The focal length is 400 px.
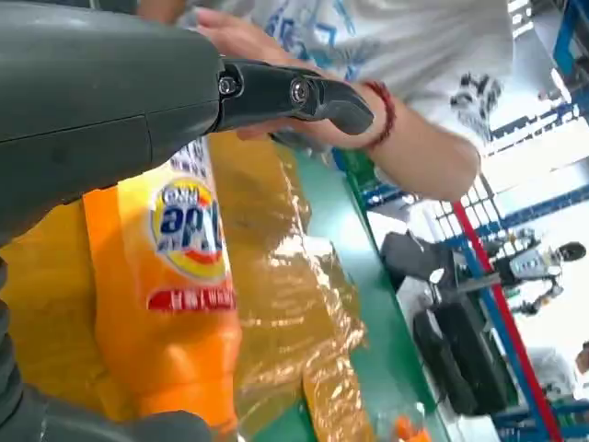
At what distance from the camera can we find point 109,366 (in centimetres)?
20.2

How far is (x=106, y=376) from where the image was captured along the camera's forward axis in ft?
0.674

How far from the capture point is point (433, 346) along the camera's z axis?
65.3 cm

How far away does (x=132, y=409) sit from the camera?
0.690 ft

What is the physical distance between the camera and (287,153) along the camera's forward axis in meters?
0.519

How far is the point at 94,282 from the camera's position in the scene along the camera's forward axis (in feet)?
0.704

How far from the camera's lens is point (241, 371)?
295 millimetres

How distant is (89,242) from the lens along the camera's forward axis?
8.05 inches

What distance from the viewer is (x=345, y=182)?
67.6 centimetres

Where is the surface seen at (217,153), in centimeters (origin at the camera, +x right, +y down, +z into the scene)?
(-7.5, -6.6, 38.1)
